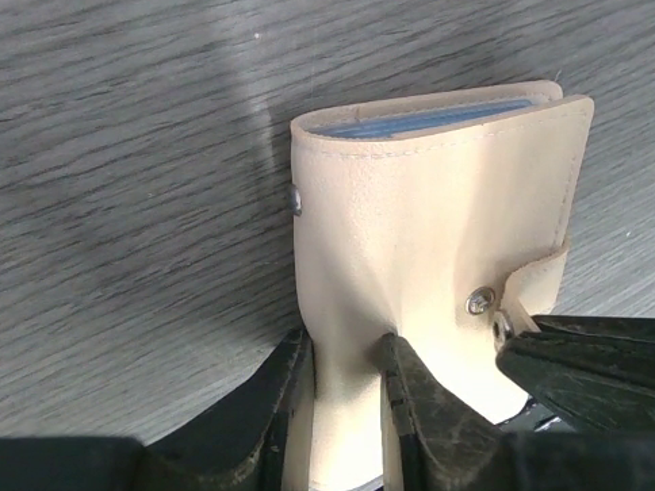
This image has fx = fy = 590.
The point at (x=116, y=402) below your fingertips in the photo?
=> yes
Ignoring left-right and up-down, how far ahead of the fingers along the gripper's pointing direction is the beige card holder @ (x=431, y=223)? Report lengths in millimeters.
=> 9
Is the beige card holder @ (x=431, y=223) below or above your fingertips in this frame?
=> above
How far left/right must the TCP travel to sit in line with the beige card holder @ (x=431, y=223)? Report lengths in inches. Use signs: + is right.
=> 0.8
